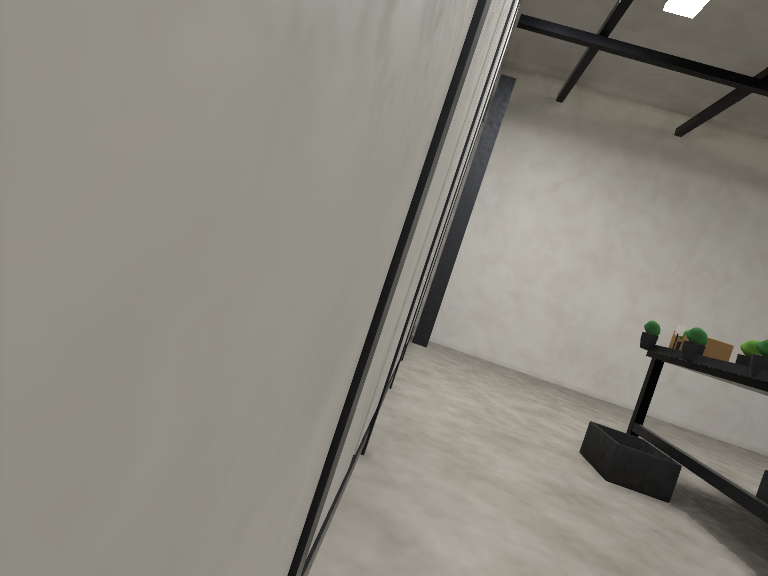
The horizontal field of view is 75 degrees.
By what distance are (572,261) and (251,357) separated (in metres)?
7.566

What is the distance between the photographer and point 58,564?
0.105 meters

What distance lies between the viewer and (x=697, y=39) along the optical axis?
542.1cm

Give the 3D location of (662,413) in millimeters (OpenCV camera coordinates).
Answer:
(3945, 1778, 7083)

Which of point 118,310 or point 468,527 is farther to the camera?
point 468,527

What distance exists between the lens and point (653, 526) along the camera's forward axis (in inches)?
89.06

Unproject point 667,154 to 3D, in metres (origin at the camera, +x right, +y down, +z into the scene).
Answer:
(4.030, -1.898, 7.107)

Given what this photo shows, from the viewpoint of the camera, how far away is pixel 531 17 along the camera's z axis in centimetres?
538.5

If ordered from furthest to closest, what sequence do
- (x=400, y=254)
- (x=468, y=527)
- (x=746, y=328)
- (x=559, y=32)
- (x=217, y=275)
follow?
(x=746, y=328) → (x=559, y=32) → (x=468, y=527) → (x=400, y=254) → (x=217, y=275)

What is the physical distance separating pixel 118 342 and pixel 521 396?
510.9 centimetres

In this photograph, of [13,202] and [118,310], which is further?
[118,310]

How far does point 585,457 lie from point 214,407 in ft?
11.180

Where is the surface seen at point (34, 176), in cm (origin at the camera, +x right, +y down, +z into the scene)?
(-4.8, -1.5, 6.8)

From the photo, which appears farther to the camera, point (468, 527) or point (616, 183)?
point (616, 183)

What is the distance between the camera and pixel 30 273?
0.239ft

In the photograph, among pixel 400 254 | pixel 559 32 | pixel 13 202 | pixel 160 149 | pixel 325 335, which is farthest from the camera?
pixel 559 32

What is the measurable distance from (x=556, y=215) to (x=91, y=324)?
7.667 metres

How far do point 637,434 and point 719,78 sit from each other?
4088 millimetres

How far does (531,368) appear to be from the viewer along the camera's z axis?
7257 mm

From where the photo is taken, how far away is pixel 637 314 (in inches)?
280.57

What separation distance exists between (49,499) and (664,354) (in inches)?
143.74

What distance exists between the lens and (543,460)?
277.3 centimetres

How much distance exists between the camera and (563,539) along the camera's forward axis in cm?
178.5
